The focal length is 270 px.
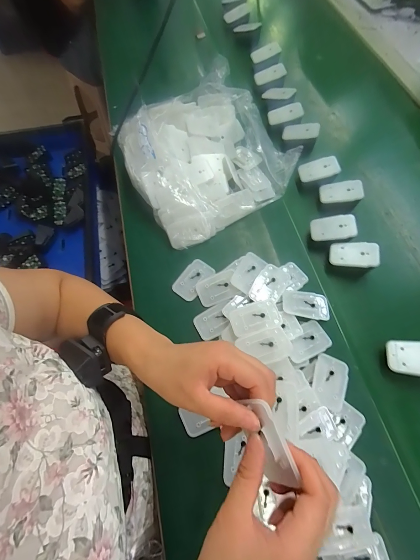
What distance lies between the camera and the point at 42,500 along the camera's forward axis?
0.605 feet

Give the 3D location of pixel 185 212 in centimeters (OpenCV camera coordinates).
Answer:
(-4.0, -11.3, 45.4)

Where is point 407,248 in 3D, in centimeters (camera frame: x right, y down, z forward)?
(33.3, -5.4, 45.5)

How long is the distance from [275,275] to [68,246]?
53.5 centimetres

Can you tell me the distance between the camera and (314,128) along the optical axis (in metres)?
0.522

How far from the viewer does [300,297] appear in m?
0.415

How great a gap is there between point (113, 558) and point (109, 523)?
2.2 centimetres

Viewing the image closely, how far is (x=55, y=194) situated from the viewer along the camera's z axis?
0.700m

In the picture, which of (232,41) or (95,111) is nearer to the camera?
(232,41)

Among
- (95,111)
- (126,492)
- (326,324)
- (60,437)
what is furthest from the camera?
(95,111)

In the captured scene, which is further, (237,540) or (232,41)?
(232,41)

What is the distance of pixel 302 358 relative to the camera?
37.3 centimetres

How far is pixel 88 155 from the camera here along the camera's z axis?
0.767 meters

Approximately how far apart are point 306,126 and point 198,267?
354 millimetres

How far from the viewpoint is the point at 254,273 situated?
1.413ft

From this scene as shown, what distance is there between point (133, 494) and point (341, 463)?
0.818 ft

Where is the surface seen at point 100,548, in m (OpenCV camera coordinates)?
(-0.077, 0.189, 0.191)

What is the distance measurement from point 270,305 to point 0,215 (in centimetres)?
73.9

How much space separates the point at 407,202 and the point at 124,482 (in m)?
0.808

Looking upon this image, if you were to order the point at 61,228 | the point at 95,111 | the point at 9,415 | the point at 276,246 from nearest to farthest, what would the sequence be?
the point at 9,415
the point at 276,246
the point at 61,228
the point at 95,111

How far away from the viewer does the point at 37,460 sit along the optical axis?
18.8 centimetres

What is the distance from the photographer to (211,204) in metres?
0.460

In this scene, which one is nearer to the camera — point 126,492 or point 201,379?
point 201,379
